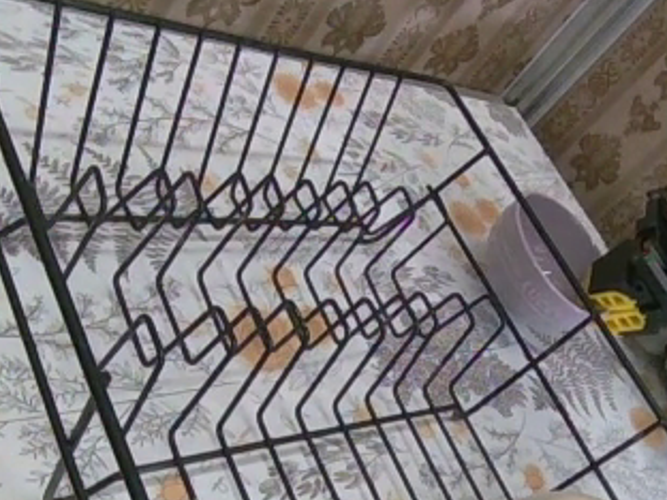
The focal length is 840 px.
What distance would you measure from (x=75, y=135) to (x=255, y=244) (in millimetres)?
125

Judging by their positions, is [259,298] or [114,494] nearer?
[114,494]

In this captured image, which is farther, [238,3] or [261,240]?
[238,3]

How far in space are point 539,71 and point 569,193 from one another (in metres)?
0.165

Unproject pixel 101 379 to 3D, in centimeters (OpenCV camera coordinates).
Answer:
(-7.7, 4.4, 29.4)

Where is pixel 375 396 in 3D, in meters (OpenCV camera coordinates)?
(0.027, 0.093, 0.527)

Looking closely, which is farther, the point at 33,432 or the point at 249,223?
the point at 249,223

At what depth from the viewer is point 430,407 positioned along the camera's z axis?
0.549 m

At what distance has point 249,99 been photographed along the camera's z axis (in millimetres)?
662

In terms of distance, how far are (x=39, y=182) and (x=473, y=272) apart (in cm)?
33.9

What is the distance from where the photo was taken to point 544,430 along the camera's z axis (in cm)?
59.8

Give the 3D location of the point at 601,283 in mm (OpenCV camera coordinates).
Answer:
(205, 25, 616)

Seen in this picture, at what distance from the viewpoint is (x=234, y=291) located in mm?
523

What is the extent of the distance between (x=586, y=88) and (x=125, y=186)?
60.9 centimetres

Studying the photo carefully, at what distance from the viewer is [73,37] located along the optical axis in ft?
1.953

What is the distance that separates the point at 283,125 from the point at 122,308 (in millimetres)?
248

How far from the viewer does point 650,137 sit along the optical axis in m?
0.883

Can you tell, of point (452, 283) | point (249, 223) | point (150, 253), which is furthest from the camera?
point (452, 283)

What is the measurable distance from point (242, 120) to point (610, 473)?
1.265 ft

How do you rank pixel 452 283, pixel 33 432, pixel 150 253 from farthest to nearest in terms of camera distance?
pixel 452 283 → pixel 150 253 → pixel 33 432

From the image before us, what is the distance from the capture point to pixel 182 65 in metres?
0.642

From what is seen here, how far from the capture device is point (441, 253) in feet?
2.205

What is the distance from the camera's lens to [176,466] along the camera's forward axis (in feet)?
1.383
